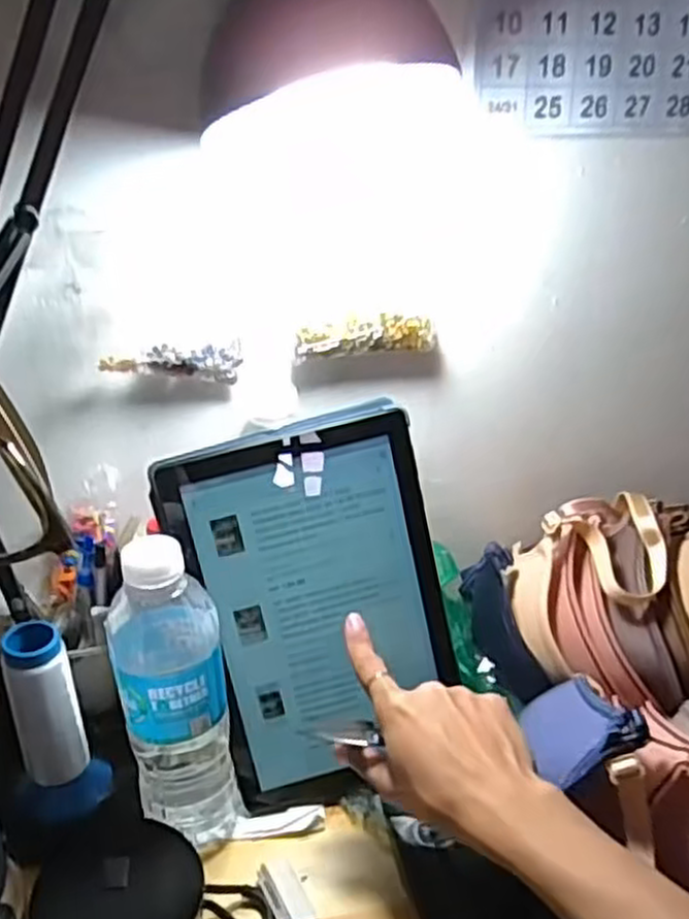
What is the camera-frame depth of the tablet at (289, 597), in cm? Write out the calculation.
Edges: (248, 435), (348, 792)
Actual size across the line of sight ≈ 23.5 cm
Apparent size = √((348 − 248)² + (792 − 435)²) = 371 px
Focal length ≈ 790 px
Distance from the camera = focal length × actual size / apparent size = 790 × 23.5 / 371 = 50.0 cm
